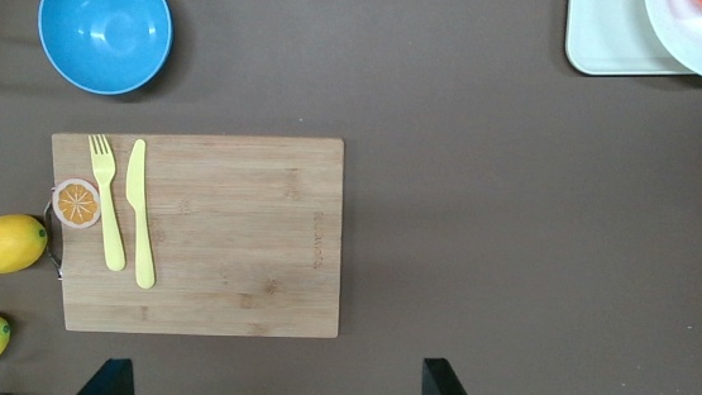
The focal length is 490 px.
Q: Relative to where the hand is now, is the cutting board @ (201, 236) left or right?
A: Left.
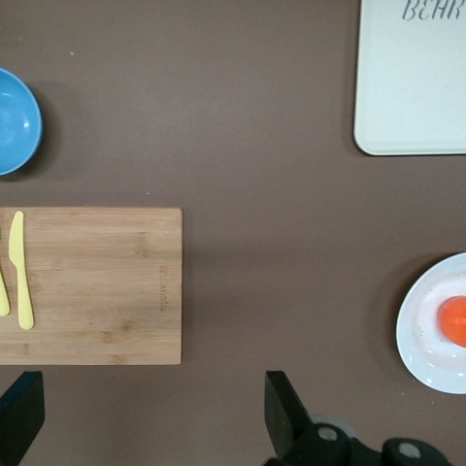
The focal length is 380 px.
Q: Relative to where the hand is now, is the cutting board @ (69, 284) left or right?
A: Left.
